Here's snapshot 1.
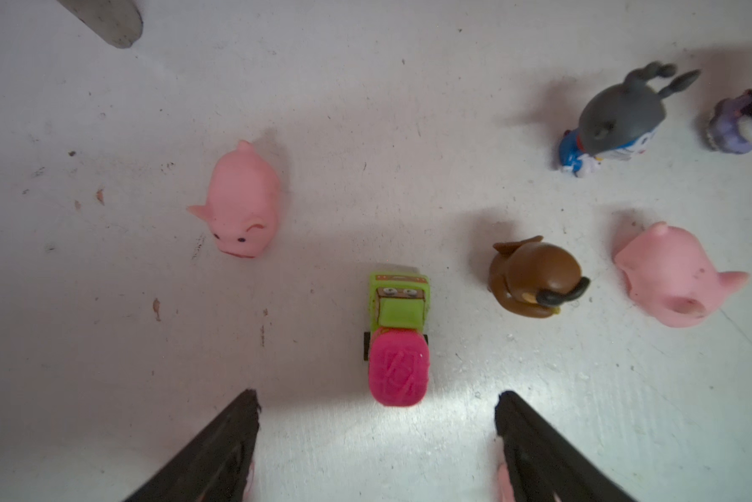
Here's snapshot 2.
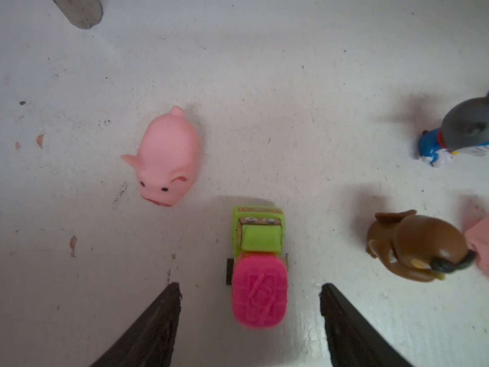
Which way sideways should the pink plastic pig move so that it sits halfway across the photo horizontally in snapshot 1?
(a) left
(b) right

b

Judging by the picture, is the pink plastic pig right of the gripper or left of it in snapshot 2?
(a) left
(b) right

a

